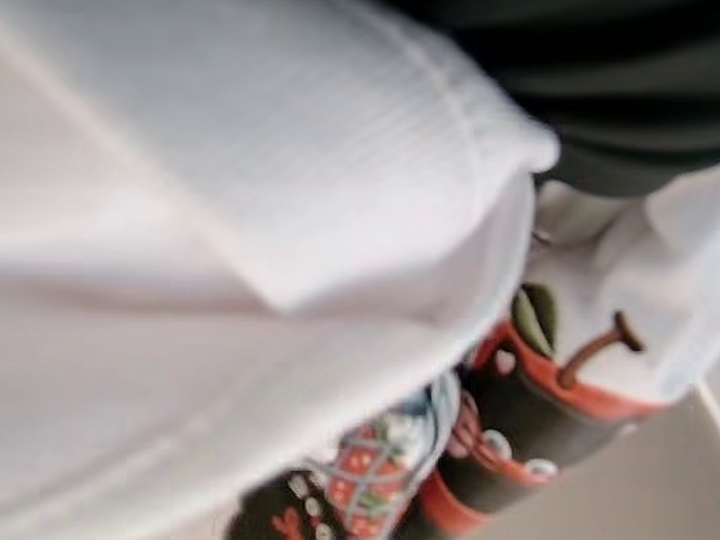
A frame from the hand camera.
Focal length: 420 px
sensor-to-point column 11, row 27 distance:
0.069 m
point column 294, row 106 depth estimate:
0.086 m
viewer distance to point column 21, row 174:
0.081 m
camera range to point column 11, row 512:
0.073 m
